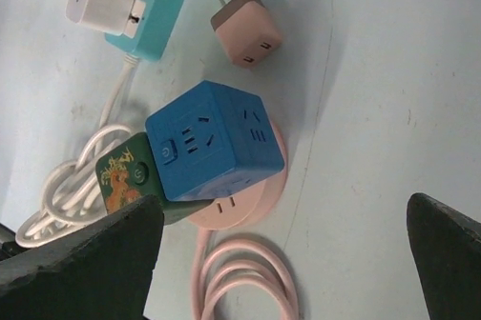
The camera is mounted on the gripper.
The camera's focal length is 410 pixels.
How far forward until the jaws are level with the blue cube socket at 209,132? 3.3 inches
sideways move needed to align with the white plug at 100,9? 6.0 inches to the left
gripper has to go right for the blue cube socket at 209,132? no
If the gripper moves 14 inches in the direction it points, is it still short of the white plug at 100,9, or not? no
